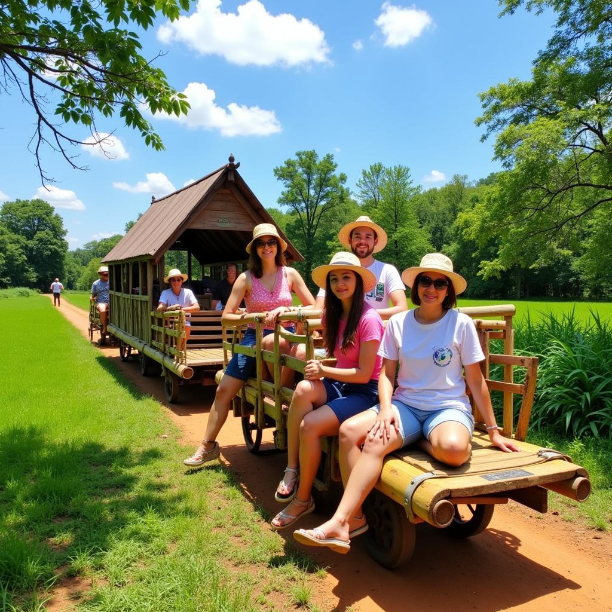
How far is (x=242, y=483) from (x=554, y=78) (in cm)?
1372

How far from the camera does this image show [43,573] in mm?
3271

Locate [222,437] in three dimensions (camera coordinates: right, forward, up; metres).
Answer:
(-1.20, 6.90, -1.88)

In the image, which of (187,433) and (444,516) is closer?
(444,516)

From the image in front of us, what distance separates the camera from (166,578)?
322 cm

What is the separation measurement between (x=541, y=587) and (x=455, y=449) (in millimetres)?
1254

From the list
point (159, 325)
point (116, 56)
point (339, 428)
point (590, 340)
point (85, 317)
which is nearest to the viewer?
point (339, 428)

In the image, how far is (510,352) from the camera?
396 cm

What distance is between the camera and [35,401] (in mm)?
8031

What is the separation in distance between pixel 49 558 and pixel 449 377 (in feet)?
10.4

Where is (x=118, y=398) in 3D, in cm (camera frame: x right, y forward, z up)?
(-342, 874, -168)

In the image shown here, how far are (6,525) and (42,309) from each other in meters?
37.9

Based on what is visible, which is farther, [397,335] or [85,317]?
[85,317]

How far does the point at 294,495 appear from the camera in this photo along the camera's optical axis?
153 inches

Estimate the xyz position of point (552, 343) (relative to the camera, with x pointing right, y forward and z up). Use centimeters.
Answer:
(366, 714, -56)

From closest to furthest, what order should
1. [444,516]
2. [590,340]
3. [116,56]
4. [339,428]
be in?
[444,516] → [339,428] → [116,56] → [590,340]

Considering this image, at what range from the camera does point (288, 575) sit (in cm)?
336

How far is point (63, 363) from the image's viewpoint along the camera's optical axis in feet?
40.8

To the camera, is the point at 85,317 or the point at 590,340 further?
the point at 85,317

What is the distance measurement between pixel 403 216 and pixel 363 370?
45.8 metres

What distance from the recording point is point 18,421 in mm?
6816

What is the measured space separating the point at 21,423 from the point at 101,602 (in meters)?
4.60

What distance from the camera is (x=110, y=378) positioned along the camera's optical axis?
10.8 m
